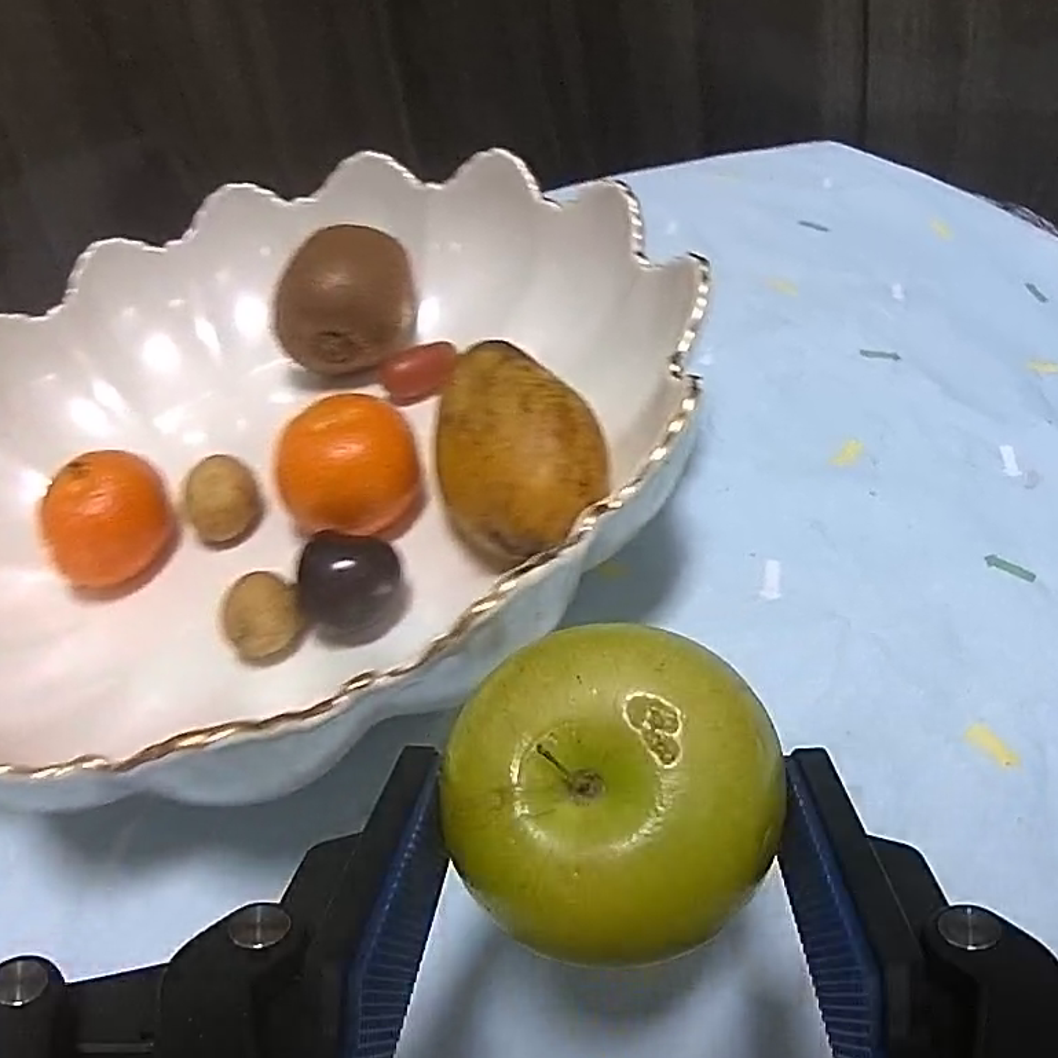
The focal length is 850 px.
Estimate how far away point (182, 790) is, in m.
0.14
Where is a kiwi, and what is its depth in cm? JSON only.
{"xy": [343, 310], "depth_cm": 28.2}
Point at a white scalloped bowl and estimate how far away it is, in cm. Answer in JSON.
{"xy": [59, 700], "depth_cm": 20.3}
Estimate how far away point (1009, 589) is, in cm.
22.0
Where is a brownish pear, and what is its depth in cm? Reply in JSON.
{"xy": [519, 446], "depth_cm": 20.4}
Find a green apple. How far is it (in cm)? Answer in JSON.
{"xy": [610, 782], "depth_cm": 9.8}
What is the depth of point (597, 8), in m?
0.49
